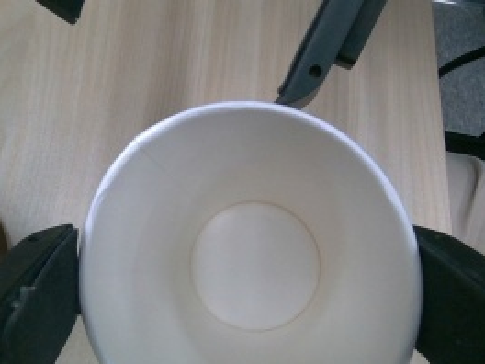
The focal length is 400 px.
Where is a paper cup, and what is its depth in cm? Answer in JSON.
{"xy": [250, 267], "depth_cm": 10.7}
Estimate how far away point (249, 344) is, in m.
0.101
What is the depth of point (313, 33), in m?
0.095
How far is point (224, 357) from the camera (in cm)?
9.8
